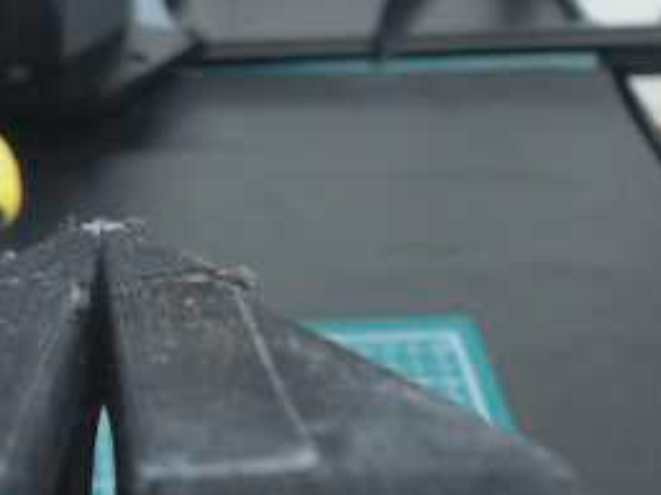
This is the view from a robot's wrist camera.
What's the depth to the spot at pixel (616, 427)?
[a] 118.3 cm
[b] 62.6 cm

[b]

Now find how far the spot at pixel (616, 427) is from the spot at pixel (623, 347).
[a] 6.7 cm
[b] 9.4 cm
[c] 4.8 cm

[c]

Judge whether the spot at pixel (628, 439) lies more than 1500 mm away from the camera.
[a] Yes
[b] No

[b]

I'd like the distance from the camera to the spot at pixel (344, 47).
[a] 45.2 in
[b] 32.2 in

[b]

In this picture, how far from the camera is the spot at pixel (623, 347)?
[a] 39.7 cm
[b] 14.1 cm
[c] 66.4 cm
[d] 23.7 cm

[c]

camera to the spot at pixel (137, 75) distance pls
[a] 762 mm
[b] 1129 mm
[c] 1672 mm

[a]

